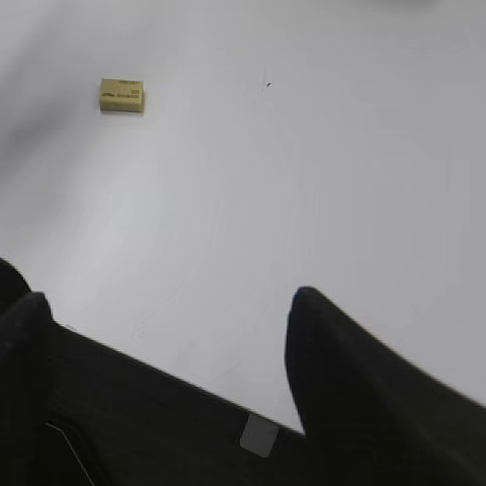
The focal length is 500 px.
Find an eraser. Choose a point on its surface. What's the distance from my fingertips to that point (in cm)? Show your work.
Where the fingertips would meet: at (174, 328), depth ≈ 12.1 cm
Eraser: at (122, 95), depth ≈ 36.6 cm
Ahead = object depth - fingertip depth = 36.6 - 12.1 = 24.5 cm
Right of the fingertips ≈ -4.1 cm
Down from the fingertips ≈ -12.0 cm
Straight-line distance = √(ahead² + right² + down²) = √(24.5² + (-4.1)² + (-12.0)²) = 27.6 cm
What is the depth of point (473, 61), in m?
0.410
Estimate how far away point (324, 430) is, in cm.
10.0
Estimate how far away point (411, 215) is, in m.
0.352
